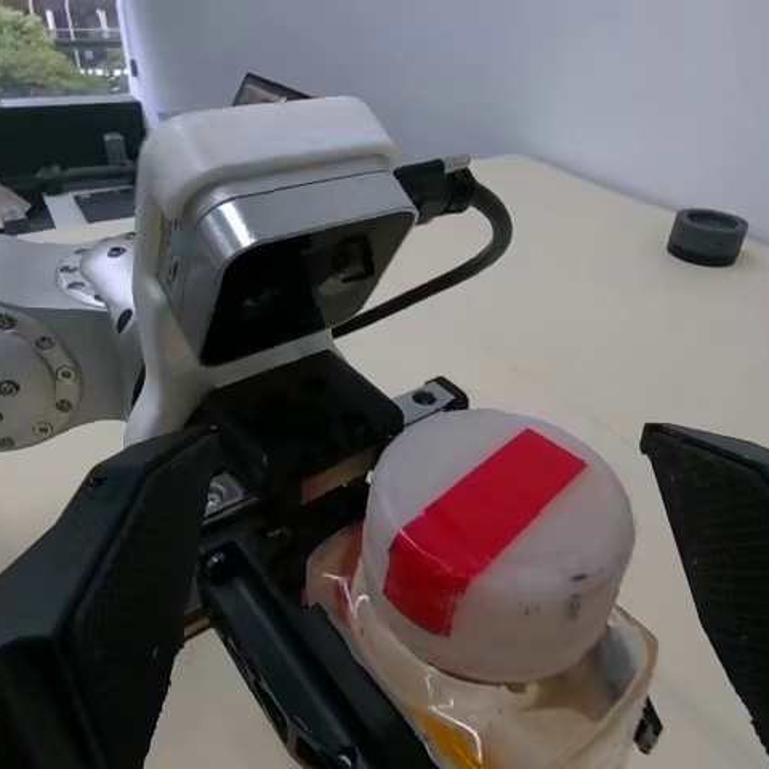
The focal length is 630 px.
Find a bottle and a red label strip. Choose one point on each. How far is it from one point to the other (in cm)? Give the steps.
Bottle: at (470, 593), depth ≈ 7.9 cm
Red label strip: at (457, 537), depth ≈ 8.3 cm
Gap in the image plane ≈ 0.6 cm
Depth gap = 8.3 - 7.9 = 0.4 cm
Distance = √(gap in the image plane² + depth gap²) = √(0.6² + 0.4²) = 0.7 cm
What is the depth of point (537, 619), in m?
0.083
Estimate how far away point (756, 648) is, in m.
0.074
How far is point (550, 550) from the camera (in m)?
0.082
